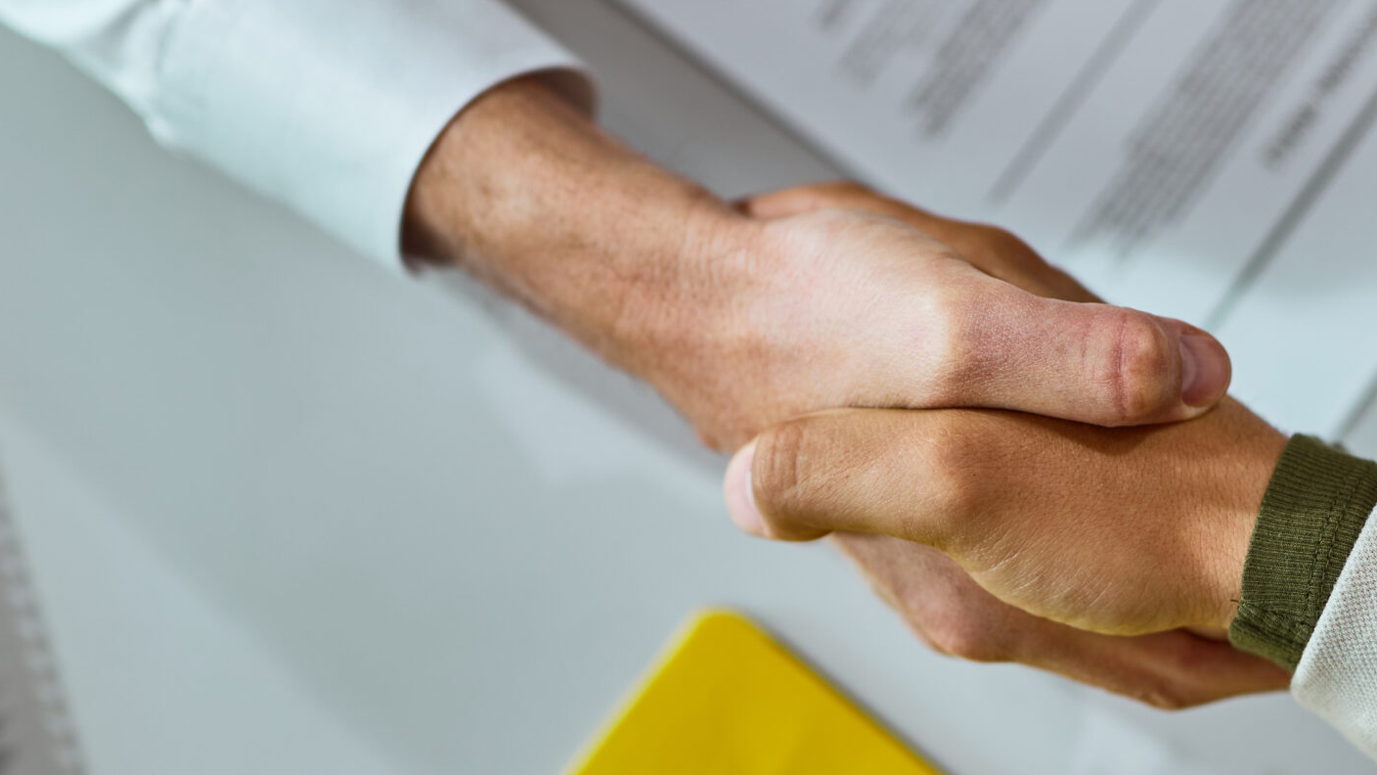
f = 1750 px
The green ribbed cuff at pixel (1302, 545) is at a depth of 16 in.
